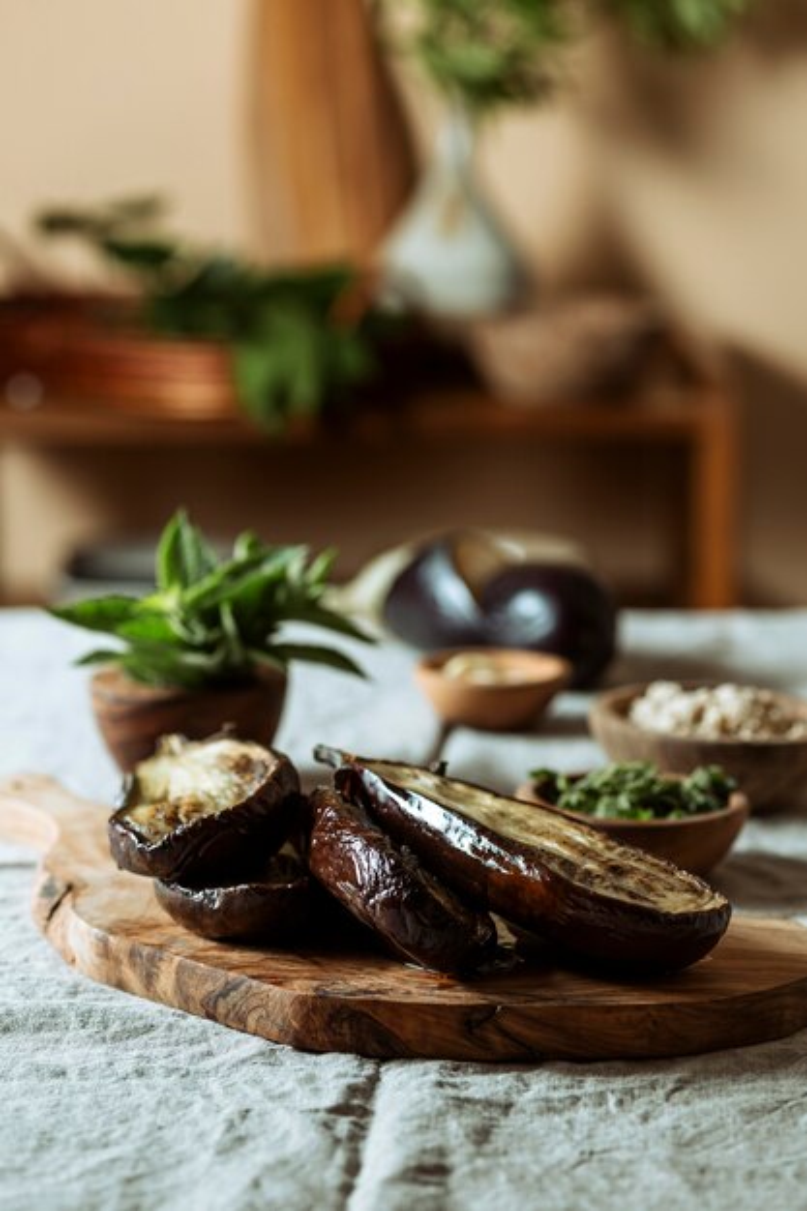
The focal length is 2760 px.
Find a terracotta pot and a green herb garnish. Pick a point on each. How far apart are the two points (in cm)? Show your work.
Terracotta pot: pixel (180, 712), depth: about 145.0 cm
Green herb garnish: pixel (217, 612), depth: about 147.0 cm
Offset in the image plane: about 5.6 cm
Depth offset = 147.0 - 145.0 = 2.0 cm
Distance = sqrt(offset in the image plane^2 + depth offset^2) = sqrt(5.6^2 + 2.0^2) = 5.9 cm
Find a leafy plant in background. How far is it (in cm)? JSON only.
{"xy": [237, 310], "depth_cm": 265.6}
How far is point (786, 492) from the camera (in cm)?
304.9
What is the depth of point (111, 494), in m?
3.068
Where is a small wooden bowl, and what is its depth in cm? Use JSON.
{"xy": [668, 834], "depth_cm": 129.7}
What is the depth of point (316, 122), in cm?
288.0
